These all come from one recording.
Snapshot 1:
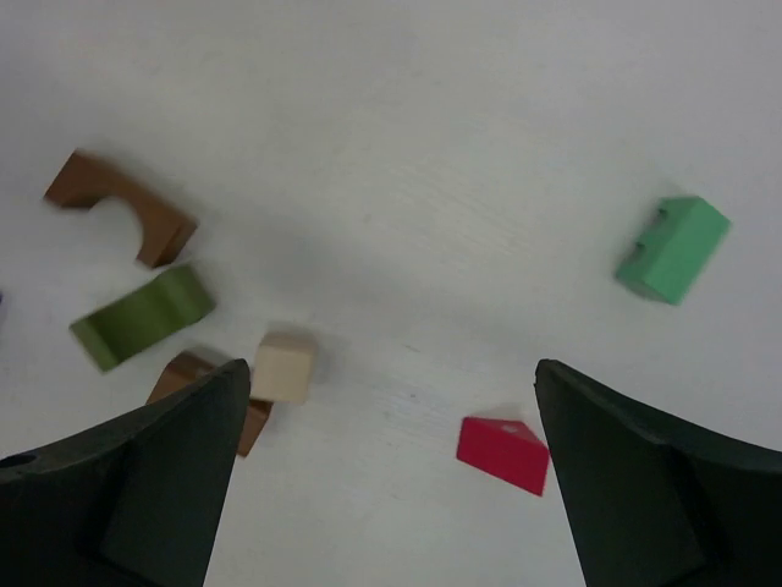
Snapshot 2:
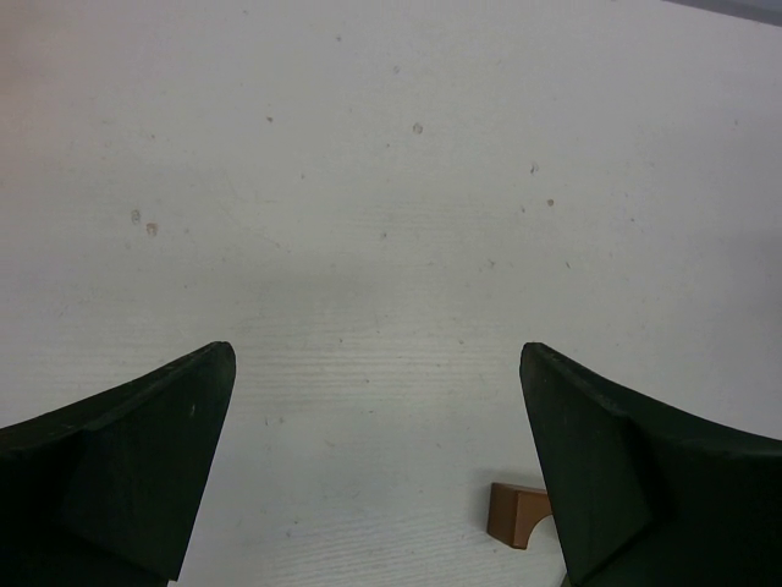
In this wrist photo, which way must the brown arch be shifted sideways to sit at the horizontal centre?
Left.
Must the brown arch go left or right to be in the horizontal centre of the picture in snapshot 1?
Right.
